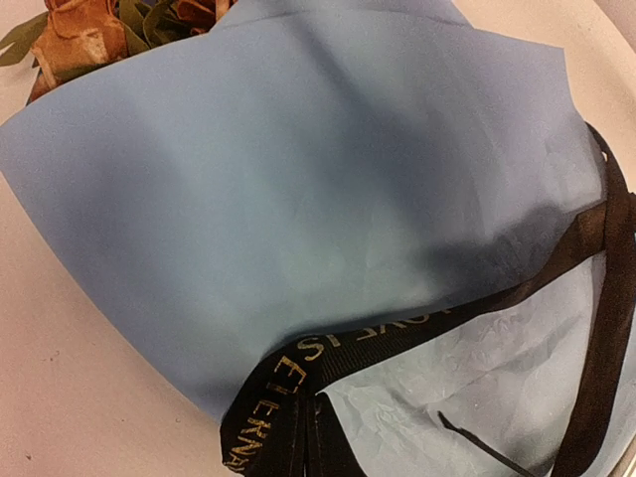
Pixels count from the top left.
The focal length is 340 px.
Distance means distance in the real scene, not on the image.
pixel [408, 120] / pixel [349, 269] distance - 7.5 centimeters
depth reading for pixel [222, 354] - 12.4 centimeters
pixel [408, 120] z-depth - 14.8 centimeters
